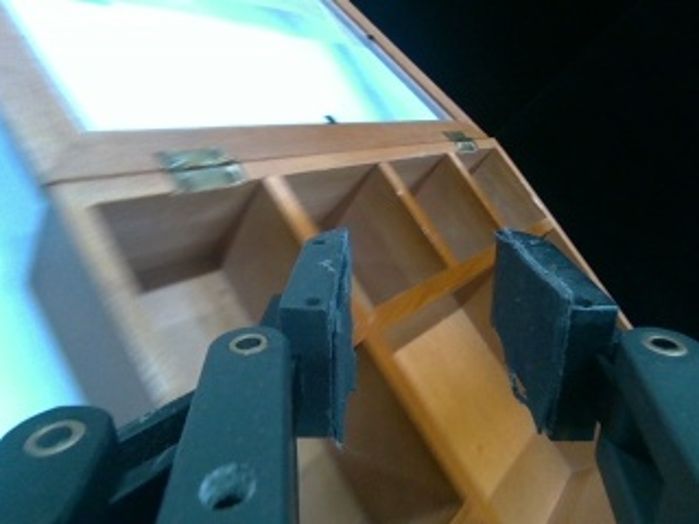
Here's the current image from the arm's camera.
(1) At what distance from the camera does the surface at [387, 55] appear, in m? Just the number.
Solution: 0.330
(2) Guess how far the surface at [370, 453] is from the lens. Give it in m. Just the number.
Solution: 0.162
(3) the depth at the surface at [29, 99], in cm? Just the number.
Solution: 13.5
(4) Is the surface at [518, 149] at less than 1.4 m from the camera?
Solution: yes
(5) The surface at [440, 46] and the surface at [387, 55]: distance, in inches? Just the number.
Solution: 33.0
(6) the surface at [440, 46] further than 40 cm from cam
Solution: yes
